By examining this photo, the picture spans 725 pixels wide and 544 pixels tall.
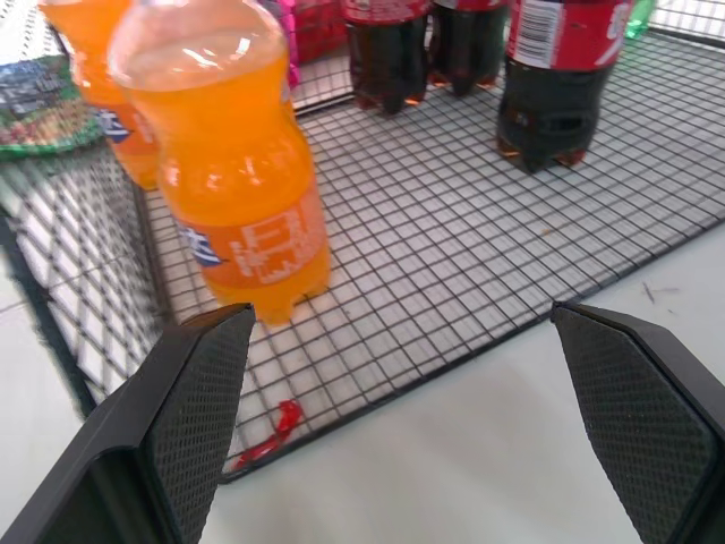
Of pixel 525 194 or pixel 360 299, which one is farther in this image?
pixel 525 194

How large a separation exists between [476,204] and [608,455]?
19.5 cm

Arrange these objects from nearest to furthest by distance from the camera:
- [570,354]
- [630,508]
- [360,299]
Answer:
[630,508] < [570,354] < [360,299]

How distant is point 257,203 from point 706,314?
0.197m

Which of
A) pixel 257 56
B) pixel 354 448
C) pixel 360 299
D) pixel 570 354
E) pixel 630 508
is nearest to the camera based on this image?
pixel 630 508

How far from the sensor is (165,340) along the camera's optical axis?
0.255 ft

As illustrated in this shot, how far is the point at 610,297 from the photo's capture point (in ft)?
0.673

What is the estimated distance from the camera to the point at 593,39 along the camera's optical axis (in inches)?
8.65

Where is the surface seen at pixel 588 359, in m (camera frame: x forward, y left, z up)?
(0.089, -0.046, -0.017)

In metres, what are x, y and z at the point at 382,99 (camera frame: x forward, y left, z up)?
(0.329, -0.016, 0.129)

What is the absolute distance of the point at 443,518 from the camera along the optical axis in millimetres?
146

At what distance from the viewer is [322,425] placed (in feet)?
0.567

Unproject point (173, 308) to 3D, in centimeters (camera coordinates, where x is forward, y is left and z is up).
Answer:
(22.5, 9.4, -1.7)

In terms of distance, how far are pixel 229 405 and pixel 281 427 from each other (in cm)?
9.1

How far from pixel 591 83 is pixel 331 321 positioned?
0.609 ft

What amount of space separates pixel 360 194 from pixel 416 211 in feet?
0.125

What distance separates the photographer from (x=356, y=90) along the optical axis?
343 mm

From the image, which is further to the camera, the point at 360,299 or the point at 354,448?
the point at 360,299

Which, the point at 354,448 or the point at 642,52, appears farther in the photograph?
the point at 642,52

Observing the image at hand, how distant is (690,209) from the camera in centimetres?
24.3

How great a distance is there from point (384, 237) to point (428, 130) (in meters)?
0.121

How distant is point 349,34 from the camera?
316 mm

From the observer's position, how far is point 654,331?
77 millimetres
